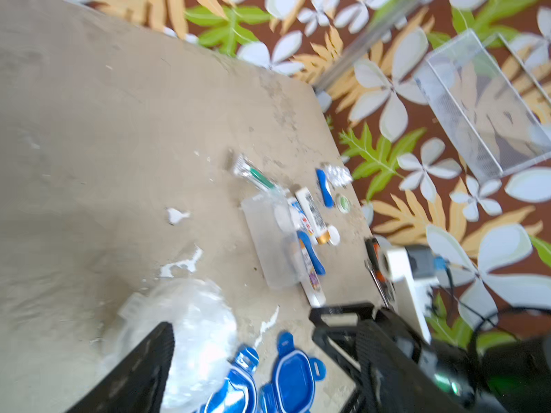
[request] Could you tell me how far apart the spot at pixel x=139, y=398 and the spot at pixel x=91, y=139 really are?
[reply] 32.2 cm
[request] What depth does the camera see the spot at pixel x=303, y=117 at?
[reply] 65.8 cm
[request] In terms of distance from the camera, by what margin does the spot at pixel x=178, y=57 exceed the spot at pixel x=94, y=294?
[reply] 18.5 cm
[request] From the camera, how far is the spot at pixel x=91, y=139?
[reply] 29.0 cm
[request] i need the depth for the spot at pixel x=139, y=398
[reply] 7.2 cm
